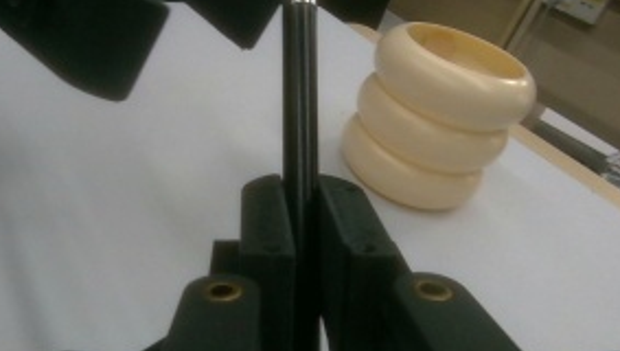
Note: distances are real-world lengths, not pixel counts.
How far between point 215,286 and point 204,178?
228mm

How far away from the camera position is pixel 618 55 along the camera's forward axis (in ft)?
4.47

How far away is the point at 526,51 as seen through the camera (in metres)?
1.45

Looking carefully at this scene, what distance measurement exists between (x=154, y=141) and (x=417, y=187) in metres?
0.17

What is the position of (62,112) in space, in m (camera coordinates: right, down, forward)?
(-0.162, -0.041, 0.294)

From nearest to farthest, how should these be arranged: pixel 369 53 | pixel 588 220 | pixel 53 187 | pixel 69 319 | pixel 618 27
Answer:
pixel 69 319 → pixel 53 187 → pixel 588 220 → pixel 369 53 → pixel 618 27

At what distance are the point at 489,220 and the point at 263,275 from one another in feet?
1.01

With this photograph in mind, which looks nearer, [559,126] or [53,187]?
[53,187]

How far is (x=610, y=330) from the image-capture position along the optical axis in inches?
11.64

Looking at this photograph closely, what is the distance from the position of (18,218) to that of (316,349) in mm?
197

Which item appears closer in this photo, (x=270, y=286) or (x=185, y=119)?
(x=270, y=286)

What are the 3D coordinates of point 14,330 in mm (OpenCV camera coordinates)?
(-118, 62, 176)

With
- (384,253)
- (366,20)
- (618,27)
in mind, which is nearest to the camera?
(384,253)

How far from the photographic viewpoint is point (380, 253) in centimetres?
7.2

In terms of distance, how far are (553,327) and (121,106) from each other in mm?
301

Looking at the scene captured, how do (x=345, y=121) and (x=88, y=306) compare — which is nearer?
(x=88, y=306)

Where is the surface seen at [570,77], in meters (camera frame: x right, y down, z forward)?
(0.726, -0.274, 1.432)

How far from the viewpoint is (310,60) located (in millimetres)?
90

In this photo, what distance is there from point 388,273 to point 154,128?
27.2 centimetres

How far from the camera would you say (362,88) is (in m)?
0.32

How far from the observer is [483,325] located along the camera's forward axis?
0.06m

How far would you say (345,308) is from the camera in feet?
0.24

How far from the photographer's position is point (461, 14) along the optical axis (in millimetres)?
1509
